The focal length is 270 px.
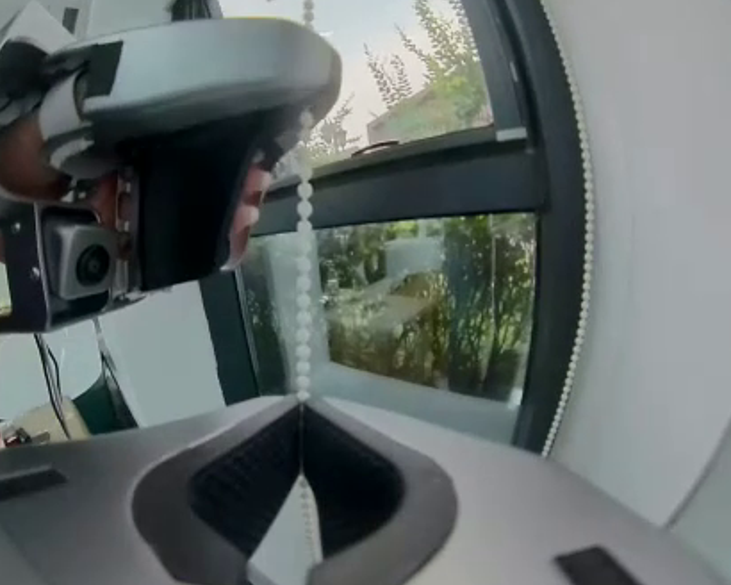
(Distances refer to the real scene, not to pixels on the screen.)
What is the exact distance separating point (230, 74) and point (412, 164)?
0.987 ft

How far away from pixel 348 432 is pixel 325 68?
0.381ft

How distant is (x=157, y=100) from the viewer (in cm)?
5.9

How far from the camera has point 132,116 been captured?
59 millimetres

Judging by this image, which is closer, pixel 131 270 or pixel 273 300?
pixel 131 270

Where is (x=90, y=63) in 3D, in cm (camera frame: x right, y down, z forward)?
(-9.5, -8.2, 4.3)

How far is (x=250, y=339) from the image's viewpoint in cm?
78.4

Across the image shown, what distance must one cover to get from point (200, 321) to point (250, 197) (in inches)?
26.33

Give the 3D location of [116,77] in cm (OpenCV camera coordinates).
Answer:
(-8.2, -7.3, 4.9)

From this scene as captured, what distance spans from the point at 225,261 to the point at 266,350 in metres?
0.79

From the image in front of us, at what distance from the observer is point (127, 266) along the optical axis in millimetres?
107

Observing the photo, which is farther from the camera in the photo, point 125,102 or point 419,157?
point 419,157

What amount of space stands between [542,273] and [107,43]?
42.9 centimetres

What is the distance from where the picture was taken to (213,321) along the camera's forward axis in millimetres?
676

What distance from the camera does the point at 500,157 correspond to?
281 mm

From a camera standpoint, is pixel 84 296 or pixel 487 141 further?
pixel 487 141

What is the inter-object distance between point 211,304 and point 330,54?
73.1 centimetres

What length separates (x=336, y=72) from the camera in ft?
0.27

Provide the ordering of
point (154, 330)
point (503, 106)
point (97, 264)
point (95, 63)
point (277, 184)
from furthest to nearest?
1. point (154, 330)
2. point (277, 184)
3. point (503, 106)
4. point (97, 264)
5. point (95, 63)

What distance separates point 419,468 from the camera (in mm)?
51

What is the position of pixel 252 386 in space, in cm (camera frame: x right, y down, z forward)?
(-35.7, 31.4, 80.7)

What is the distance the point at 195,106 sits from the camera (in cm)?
6.8

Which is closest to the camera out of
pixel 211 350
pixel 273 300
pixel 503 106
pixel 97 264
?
pixel 97 264
